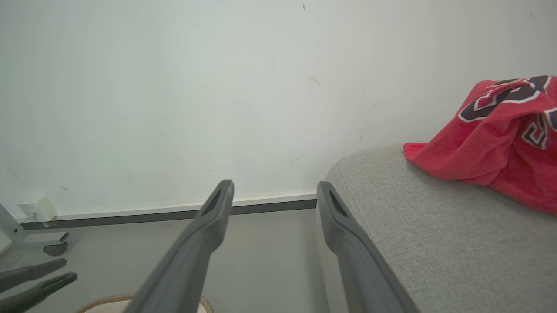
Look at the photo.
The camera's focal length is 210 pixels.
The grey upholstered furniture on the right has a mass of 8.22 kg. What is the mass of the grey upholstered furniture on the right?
The grey upholstered furniture has a mass of 8.22 kg.
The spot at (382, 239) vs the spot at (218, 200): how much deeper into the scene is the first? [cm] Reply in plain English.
The depth gap between the spot at (218, 200) and the farther spot at (382, 239) is 14.6 cm.
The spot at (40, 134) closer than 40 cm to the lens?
No
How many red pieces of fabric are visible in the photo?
There is one red piece of fabric visible.
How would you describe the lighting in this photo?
Fairly even, with a slight greenish tint.
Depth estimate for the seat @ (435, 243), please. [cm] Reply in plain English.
The distance from the camera to the seat @ (435, 243) comes out to 20.7 cm.
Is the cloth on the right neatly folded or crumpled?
The cloth on the right is crumpled.
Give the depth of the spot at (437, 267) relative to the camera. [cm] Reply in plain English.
The spot at (437, 267) is at a depth of 18.9 cm.
